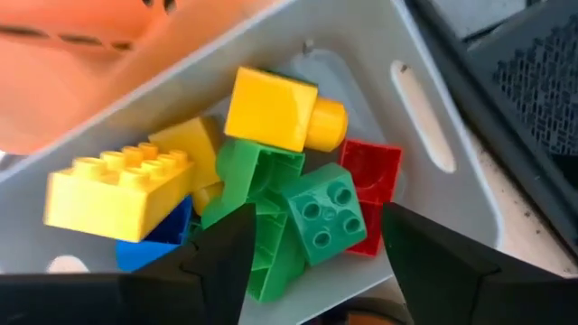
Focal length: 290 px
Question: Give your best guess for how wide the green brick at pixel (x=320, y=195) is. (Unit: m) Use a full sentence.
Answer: Measured across, the green brick at pixel (x=320, y=195) comes to 0.031 meters.

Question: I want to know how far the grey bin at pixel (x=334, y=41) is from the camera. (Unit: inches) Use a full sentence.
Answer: The range from the camera to the grey bin at pixel (x=334, y=41) is 6.4 inches.

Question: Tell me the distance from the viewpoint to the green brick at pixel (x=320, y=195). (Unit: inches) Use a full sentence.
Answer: Relative to the camera, the green brick at pixel (x=320, y=195) sits at a depth of 5.2 inches.

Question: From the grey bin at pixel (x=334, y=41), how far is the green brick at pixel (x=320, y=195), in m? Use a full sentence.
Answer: The direct distance between the grey bin at pixel (x=334, y=41) and the green brick at pixel (x=320, y=195) works out to 0.089 meters.

